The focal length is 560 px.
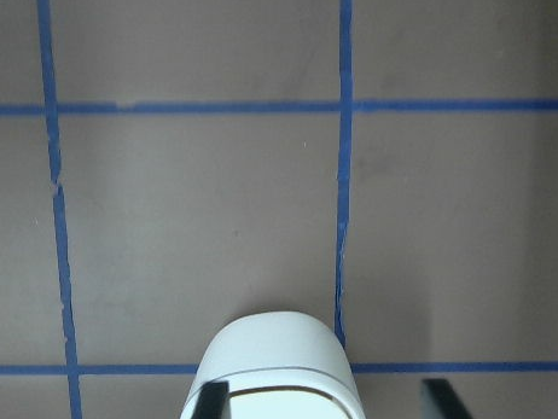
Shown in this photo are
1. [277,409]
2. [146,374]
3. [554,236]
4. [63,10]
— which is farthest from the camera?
[146,374]

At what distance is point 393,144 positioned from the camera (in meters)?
0.46

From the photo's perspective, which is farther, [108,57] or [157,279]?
[157,279]

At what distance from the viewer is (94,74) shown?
0.45m

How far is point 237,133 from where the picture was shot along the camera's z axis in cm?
46.3

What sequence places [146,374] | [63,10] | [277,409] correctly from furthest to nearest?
1. [146,374]
2. [63,10]
3. [277,409]

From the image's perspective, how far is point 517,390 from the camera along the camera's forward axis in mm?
512

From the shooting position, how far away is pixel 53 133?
1.525 feet

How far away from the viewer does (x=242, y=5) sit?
440mm

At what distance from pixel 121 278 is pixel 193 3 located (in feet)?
0.79

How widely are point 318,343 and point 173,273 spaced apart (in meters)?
0.14

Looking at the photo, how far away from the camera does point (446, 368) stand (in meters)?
0.51

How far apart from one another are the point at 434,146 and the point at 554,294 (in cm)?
17.4

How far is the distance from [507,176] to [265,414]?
0.28 meters

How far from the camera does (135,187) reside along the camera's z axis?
0.47m

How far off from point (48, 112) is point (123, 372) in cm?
23.8

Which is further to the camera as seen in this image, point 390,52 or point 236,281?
point 236,281

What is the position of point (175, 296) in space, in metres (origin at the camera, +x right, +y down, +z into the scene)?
(-0.091, 0.077, 0.495)

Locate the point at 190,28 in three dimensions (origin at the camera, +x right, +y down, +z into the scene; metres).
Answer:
(-0.071, -0.144, 0.444)

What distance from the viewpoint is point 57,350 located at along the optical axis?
1.669ft

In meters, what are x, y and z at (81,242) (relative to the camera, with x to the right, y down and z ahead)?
(-0.171, 0.028, 0.487)

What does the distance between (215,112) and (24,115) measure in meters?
0.16

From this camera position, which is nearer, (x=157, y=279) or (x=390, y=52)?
(x=390, y=52)
